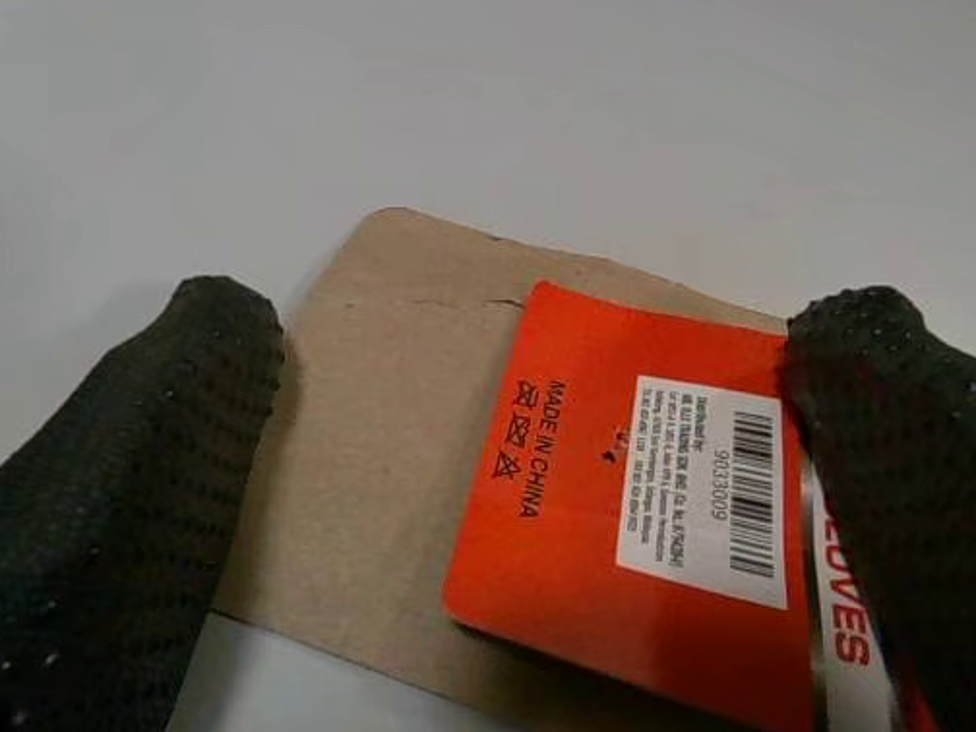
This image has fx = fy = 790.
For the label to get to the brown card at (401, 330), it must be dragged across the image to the left.
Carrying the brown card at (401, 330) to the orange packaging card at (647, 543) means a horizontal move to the right in the frame.
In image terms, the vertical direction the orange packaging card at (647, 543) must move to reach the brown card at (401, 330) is up.
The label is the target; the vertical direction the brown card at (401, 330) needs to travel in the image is down.
